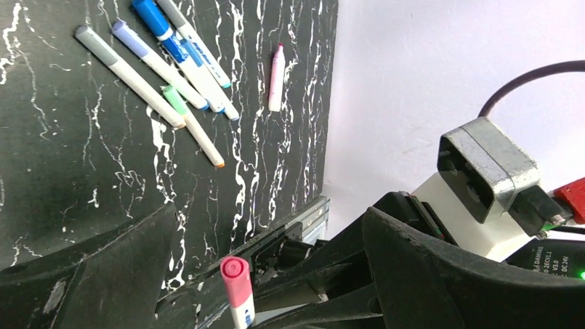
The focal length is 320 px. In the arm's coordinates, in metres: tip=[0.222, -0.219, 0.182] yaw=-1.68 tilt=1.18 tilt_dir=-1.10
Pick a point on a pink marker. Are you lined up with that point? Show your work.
Pink marker: pixel (235, 265)
Spot straight below the gripper: (54, 163)
Offset right in the image: about -0.022 m, ignoring height (the point only appears right of the landing spot because of the viewpoint)
Offset up in the image: about -0.017 m
Image right, in the arm's axes = (cos(yaw), sin(yaw)) = (cos(-1.68), sin(-1.68)) = (-0.109, -0.994)
Image up, in the arm's axes = (-sin(yaw), cos(yaw)) = (0.994, -0.109)
Move = offset right * image right + offset up * image up = -0.022 * (-0.109, -0.994) + (-0.017) * (0.994, -0.109) = (-0.014, 0.024) m
New position = tip + move = (0.222, -0.219) + (-0.014, 0.024) = (0.208, -0.195) m
Distance to move = sqrt((-0.014)^2 + 0.024^2) = 0.028 m
Lined up (within 0.02 m)? 0.028 >= 0.02, so no
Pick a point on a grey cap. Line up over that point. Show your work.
Grey cap: pixel (87, 36)
Spot straight below the gripper: (54, 163)
Offset right in the image: about 0.038 m
Offset up in the image: about 0.086 m
Image right, in the arm's axes = (cos(yaw), sin(yaw)) = (cos(-1.68), sin(-1.68)) = (-0.109, -0.994)
Image up, in the arm's axes = (-sin(yaw), cos(yaw)) = (0.994, -0.109)
Move = offset right * image right + offset up * image up = 0.038 * (-0.109, -0.994) + 0.086 * (0.994, -0.109) = (0.081, -0.047) m
New position = tip + move = (0.222, -0.219) + (0.081, -0.047) = (0.303, -0.266) m
Distance to move = sqrt(0.081^2 + (-0.047)^2) = 0.094 m
Already lined up (within 0.02 m)? 0.094 >= 0.02, so no
